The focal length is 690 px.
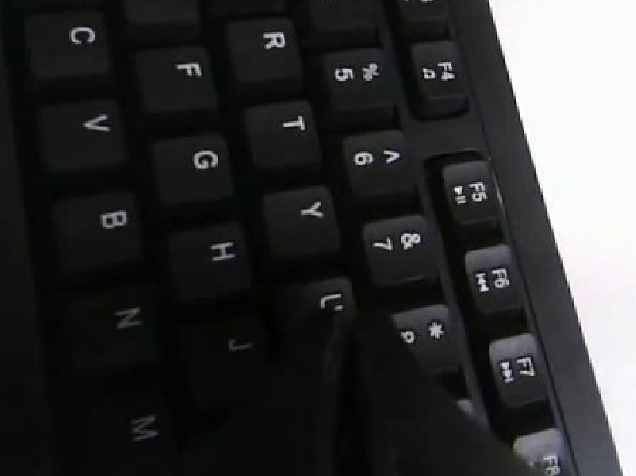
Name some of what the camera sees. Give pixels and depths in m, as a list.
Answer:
- keyboard (173, 144): 0.138 m

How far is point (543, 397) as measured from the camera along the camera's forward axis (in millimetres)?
144

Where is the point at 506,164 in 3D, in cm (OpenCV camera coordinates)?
(4.3, -1.7, 15.6)

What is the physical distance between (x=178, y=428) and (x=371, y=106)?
75 mm

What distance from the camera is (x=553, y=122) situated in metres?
0.181

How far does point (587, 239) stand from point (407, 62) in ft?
0.220

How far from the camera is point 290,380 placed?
9.0cm

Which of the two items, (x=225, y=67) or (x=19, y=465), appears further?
(x=225, y=67)

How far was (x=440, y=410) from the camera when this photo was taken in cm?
8.3

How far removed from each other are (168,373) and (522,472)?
0.257 ft

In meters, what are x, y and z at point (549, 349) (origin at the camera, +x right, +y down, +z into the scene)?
(0.049, 0.024, 0.149)

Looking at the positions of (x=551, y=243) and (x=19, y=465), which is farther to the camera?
(x=551, y=243)

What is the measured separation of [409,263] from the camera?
0.143 metres

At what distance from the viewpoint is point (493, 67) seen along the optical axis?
161mm

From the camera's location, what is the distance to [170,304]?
0.437 ft

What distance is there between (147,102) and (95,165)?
0.053 ft

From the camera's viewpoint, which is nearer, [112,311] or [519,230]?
[112,311]

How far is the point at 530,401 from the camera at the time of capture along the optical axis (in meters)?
0.143
